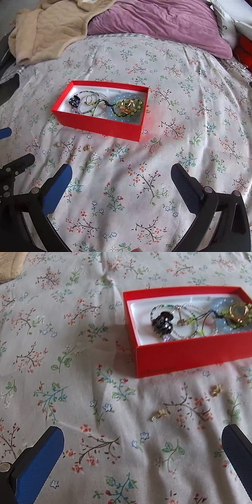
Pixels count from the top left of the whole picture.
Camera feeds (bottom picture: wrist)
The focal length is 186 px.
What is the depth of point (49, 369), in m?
0.215
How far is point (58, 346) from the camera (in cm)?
23.4
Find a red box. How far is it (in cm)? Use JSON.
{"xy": [194, 354], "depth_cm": 19.8}
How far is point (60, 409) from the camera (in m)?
0.190
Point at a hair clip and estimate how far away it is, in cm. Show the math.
Position in the image: (163, 322)
Opposite edges: (158, 315), (171, 332)
Span in the image = √((171 - 158)² + (332 - 315)²) = 21 px
Actual span ≈ 2.3 cm
Distance from the camera = focal length × actual span / span in the image = 186 × 2.3 / 21 = 20.4 cm
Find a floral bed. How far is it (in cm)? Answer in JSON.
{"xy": [17, 356], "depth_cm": 22.8}
